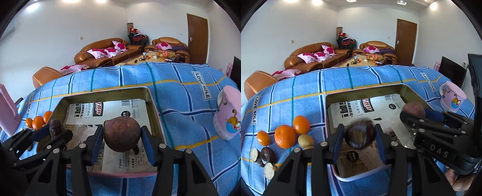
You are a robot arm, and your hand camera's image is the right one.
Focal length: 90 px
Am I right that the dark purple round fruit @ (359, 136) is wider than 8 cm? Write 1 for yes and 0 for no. 0
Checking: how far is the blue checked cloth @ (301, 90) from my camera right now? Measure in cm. Approx. 19.9 cm.
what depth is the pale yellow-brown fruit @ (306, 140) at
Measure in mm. Approx. 124 mm.
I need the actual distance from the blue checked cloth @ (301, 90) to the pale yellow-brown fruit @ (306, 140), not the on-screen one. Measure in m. Approx. 0.133 m.
